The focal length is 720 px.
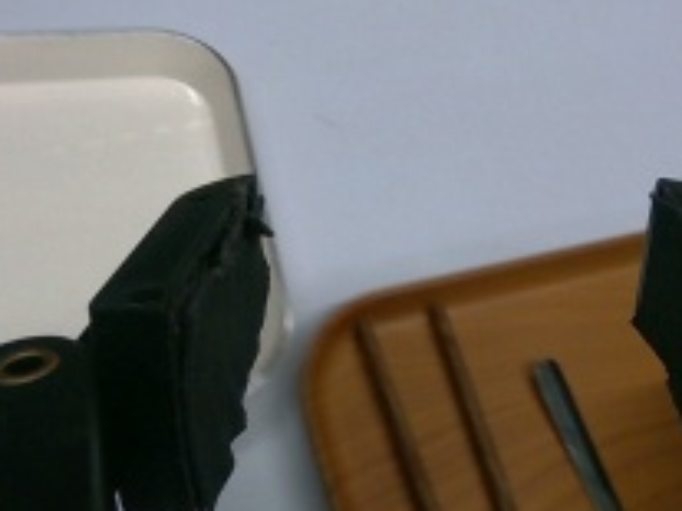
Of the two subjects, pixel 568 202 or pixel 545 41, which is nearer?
pixel 568 202

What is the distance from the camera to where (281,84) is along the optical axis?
28.7 centimetres

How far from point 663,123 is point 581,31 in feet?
0.207

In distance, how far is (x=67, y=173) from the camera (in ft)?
0.819

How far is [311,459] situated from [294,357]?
1.25 inches

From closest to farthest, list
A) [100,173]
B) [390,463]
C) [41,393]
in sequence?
[41,393], [390,463], [100,173]

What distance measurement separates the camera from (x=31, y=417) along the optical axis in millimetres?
65

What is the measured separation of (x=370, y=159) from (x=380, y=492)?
0.406ft

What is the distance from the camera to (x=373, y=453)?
0.210 metres

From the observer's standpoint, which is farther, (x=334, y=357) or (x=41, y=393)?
(x=334, y=357)

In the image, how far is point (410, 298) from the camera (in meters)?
0.232

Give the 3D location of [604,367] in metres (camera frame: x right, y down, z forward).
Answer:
(0.089, 0.038, 0.238)

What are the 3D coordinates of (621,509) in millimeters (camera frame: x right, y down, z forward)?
(84, 75, 212)

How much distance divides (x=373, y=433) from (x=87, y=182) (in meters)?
0.128

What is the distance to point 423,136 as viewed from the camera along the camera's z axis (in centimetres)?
28.3

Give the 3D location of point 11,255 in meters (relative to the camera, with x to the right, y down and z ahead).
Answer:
(-0.103, 0.000, 0.230)

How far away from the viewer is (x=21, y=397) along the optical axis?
67 millimetres

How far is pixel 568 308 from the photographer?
0.248 meters

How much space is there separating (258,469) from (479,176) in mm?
139

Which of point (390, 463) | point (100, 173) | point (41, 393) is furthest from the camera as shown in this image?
point (100, 173)

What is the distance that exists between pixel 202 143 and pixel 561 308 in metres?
0.143

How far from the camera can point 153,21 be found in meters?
0.294

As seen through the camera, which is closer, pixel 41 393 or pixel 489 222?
pixel 41 393
